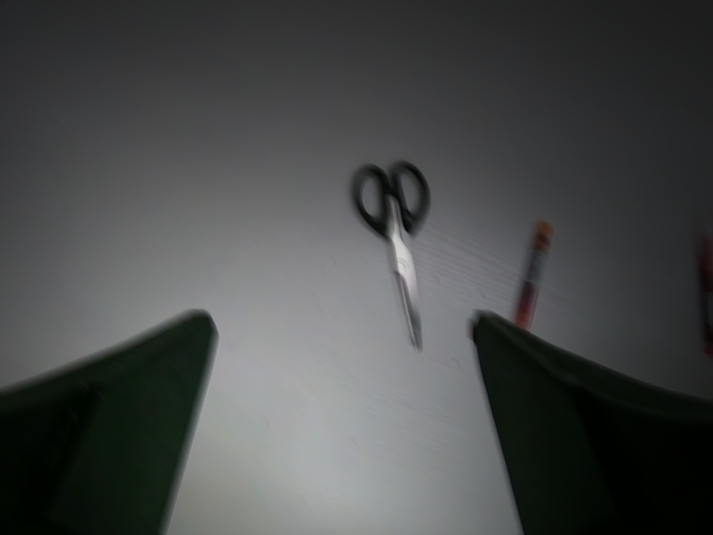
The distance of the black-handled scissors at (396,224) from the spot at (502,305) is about 11.7 centimeters.
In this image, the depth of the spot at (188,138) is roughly 35.7 centimeters.
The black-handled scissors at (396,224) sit 37.0 centimeters from the camera.
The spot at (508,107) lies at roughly 40.3 centimeters from the camera.
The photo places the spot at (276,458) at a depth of 33.7 centimeters.
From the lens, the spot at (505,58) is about 41.0 centimeters away.
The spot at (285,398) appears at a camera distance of 34.4 centimeters.
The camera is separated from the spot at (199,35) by 36.9 centimeters.
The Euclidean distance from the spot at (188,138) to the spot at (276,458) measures 26.7 centimeters.
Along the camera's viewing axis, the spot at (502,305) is 37.9 centimeters out.
